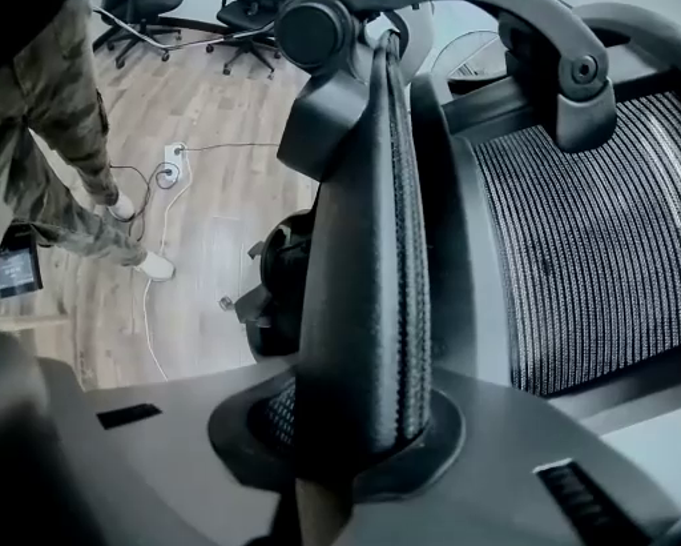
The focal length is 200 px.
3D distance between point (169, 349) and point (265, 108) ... 159.1 cm
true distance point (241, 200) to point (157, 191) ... 44.9 cm
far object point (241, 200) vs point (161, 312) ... point (241, 200)
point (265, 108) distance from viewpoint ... 111.4 cm
